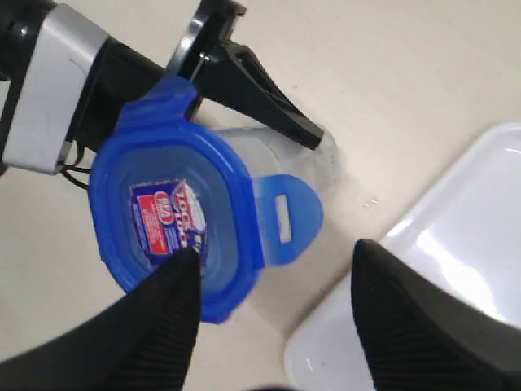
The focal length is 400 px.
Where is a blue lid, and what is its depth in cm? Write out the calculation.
Pixel: (171, 187)
Edge pixels: (117, 127), (235, 306)
Size in pixels = sqrt((235 - 117)**2 + (306 - 127)**2) = 214 px
True size ~ 8.4 cm
Distance = focal length * true size / size in pixels = 400 * 8.4 / 214 = 15.7 cm
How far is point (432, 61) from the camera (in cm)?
32.7
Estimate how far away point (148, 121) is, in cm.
15.7
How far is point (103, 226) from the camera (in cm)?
16.3
